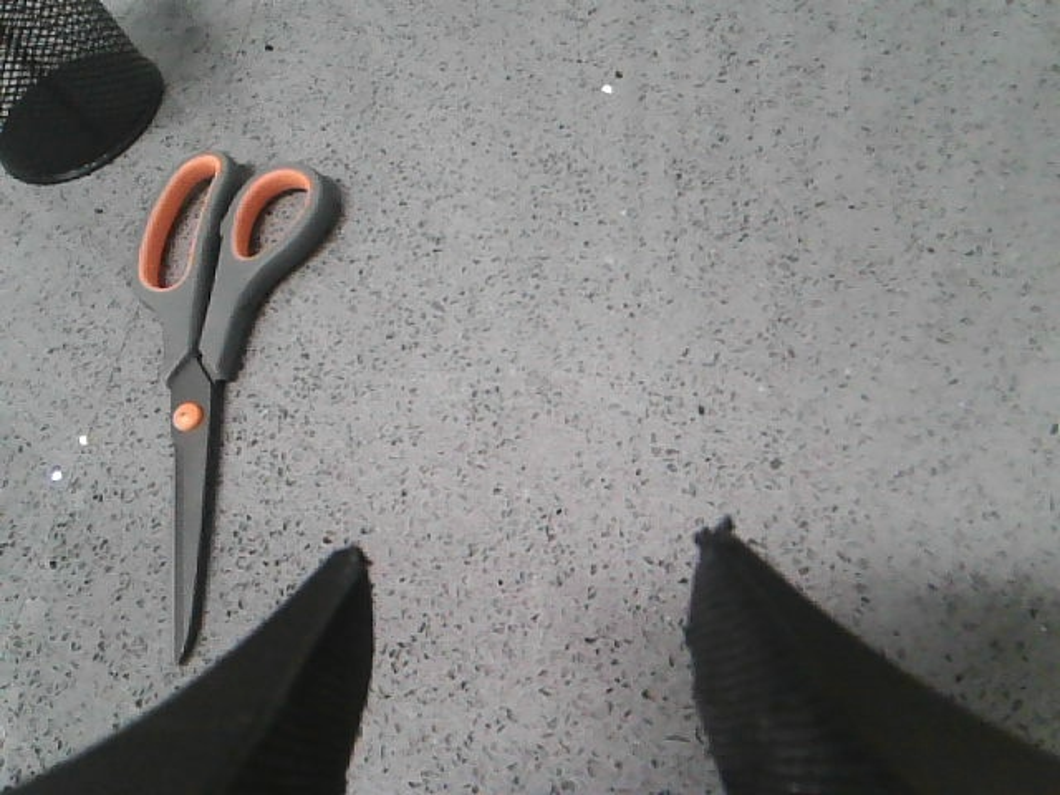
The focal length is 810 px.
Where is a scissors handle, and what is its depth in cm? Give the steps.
Position in the image: (244, 280)
Edges: (199, 342), (312, 168)
Apparent span = √((312 - 199)² + (342 - 168)²) = 207 px
True span ≈ 8.1 cm
Depth = focal length × true span / apparent span = 810 × 8.1 / 207 = 31.7 cm
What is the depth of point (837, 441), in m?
0.237
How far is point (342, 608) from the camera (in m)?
0.094
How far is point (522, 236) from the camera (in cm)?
29.9
